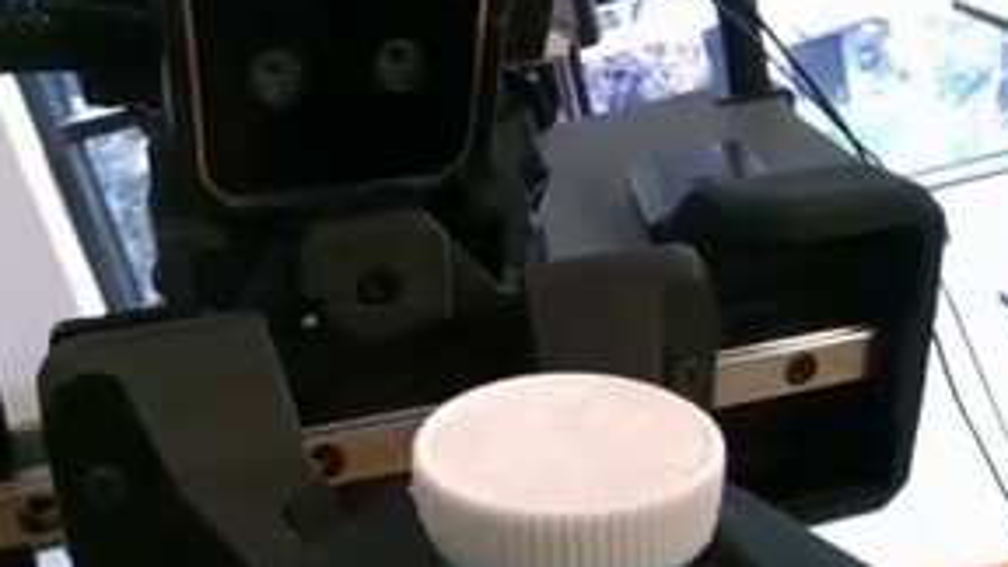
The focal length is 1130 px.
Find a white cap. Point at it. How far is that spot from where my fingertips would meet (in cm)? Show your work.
Where the fingertips would meet: at (572, 528), depth ≈ 10.9 cm
White cap: at (568, 467), depth ≈ 9.4 cm
Ahead = object depth − fingertip depth = 9.4 − 10.9 = -1.5 cm
Right of the fingertips ≈ -0.2 cm
Down from the fingertips ≈ -0.8 cm
Straight-line distance = √(ahead² + right² + down²) = √((-1.5)² + (-0.2)² + (-0.8)²) = 1.7 cm
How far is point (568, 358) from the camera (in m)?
0.163
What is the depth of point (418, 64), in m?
0.164
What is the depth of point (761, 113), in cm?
121.2
